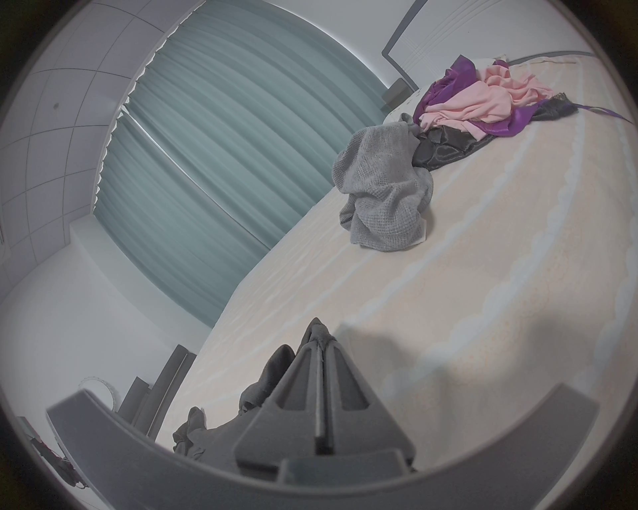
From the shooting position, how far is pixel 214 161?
47.82 inches

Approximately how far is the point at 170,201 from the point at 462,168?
2084 millimetres

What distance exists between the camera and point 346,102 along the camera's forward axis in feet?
3.509

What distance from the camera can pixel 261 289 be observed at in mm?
567

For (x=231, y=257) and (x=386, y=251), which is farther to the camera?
(x=231, y=257)

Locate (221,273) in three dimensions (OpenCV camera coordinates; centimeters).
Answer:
(-104.2, 19.2, 170.4)

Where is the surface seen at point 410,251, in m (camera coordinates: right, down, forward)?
(0.099, -0.004, 0.172)

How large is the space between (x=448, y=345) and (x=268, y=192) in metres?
1.477

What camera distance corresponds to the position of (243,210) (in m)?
1.413

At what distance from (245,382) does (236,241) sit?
1513mm

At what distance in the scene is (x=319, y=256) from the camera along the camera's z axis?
1.201ft

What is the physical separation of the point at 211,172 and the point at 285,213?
761 millimetres

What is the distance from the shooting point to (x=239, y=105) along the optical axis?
1.024m

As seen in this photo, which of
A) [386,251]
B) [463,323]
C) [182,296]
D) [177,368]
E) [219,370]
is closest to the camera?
[463,323]

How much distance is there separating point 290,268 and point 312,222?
0.970 feet

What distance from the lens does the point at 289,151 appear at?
3.983ft

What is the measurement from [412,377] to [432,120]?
37.7 cm

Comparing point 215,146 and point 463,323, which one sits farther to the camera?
point 215,146

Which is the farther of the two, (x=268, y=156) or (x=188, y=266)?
(x=188, y=266)

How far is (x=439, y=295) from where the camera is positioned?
0.376 ft

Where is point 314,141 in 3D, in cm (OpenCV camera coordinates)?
(-3.0, -88.1, 118.3)

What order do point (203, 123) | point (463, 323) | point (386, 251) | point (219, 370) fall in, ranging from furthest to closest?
point (203, 123)
point (219, 370)
point (386, 251)
point (463, 323)

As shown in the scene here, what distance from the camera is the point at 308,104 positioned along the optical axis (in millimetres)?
1052
